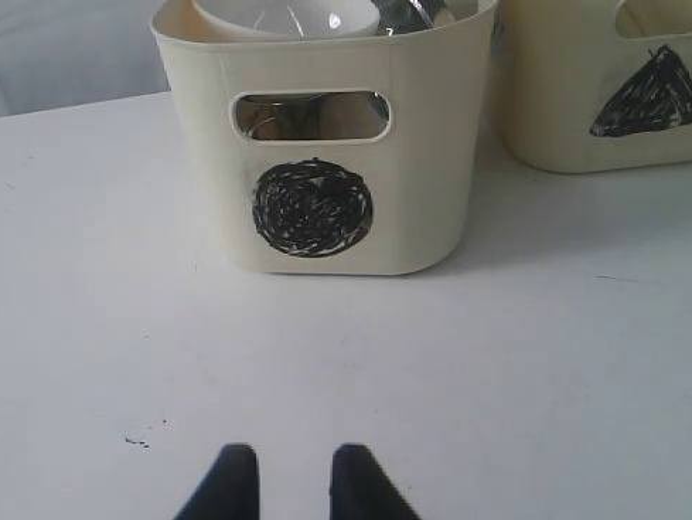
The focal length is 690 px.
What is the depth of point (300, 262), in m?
0.433
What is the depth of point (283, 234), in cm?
41.6
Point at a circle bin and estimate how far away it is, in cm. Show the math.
Position in the image: (323, 142)
Endpoints: (186, 138), (476, 138)
Apparent size = 476 - 186 = 290 px
True size ~ 15.9 cm
Depth = focal length * true size / apparent size = 690 * 15.9 / 290 = 37.8 cm
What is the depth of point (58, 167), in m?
0.618
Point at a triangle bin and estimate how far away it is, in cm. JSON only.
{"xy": [627, 85], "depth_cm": 45.0}
